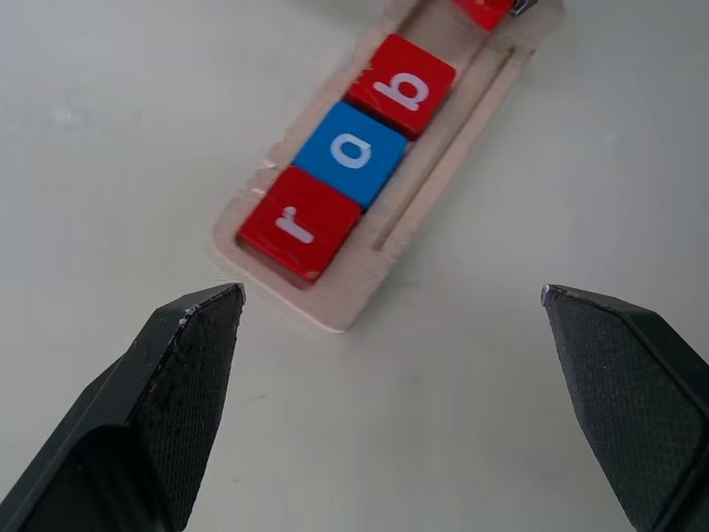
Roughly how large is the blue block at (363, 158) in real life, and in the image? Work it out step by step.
Real span ~ 3.1 cm
Opposite edges: (316, 130), (390, 175)
Apparent span = sqrt((390 - 316)**2 + (175 - 130)**2) = 87 px
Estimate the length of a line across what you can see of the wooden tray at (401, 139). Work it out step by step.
Real span ~ 6.0 cm
Opposite edges: (324, 86), (453, 175)
Apparent span = sqrt((453 - 324)**2 + (175 - 86)**2) = 157 px
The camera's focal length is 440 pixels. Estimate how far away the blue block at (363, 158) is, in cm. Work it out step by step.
Distance from the camera = focal length * real span / apparent span = 440 * 3.1 / 87 = 15.7 cm
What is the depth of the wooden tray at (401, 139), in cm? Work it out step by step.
Distance from the camera = focal length * real span / apparent span = 440 * 6.0 / 157 = 16.8 cm
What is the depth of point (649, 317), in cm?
7.3
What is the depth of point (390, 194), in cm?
15.6
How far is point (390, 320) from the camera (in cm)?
15.2
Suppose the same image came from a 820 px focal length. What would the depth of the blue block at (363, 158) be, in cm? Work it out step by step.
Distance from the camera = focal length * real span / apparent span = 820 * 3.1 / 87 = 29.2 cm
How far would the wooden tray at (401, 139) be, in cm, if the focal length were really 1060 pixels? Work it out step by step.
Distance from the camera = focal length * real span / apparent span = 1060 * 6.0 / 157 = 40.5 cm
